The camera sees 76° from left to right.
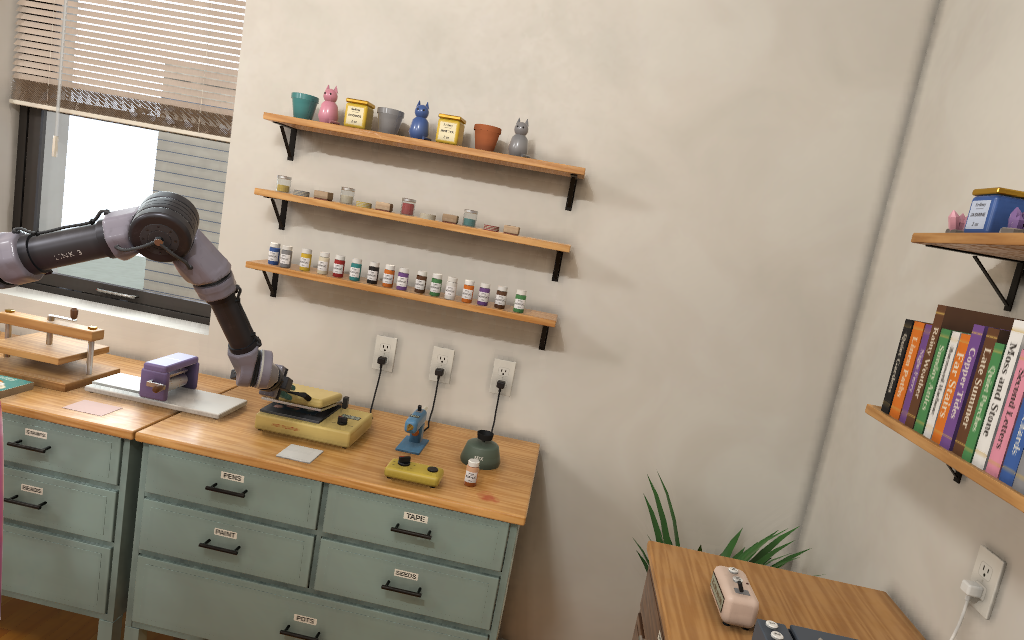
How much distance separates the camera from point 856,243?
1.930 meters

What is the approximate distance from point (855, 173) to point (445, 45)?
4.152 feet

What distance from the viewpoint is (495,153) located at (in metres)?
1.855

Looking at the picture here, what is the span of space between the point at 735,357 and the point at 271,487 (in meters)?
1.370

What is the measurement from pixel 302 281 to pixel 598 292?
95.0cm

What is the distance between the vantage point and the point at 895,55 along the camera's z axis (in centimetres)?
185.3

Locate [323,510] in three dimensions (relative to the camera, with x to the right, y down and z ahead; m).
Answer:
(-0.468, 0.473, 1.628)

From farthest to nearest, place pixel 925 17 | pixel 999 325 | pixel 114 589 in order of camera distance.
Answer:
pixel 925 17 > pixel 114 589 > pixel 999 325

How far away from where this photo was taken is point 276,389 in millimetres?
1606

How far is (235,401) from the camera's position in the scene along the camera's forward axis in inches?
75.74

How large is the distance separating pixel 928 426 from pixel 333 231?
1.669 metres

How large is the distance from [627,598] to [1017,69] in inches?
69.89

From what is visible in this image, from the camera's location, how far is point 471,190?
6.648ft

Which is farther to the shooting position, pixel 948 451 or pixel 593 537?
pixel 593 537

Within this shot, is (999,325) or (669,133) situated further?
(669,133)

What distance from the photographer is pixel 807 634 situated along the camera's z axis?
1118mm

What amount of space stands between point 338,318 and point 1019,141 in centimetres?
182.3

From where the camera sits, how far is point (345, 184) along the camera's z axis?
2.065 meters

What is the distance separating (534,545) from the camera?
84.91 inches

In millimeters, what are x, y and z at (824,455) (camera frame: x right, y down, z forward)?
(950, 412, 1995)

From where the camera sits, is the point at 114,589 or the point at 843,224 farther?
the point at 843,224

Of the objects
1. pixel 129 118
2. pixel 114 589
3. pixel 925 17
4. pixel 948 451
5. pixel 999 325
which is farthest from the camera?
pixel 129 118

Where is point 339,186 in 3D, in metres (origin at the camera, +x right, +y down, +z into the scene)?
(-0.544, -0.421, 2.068)
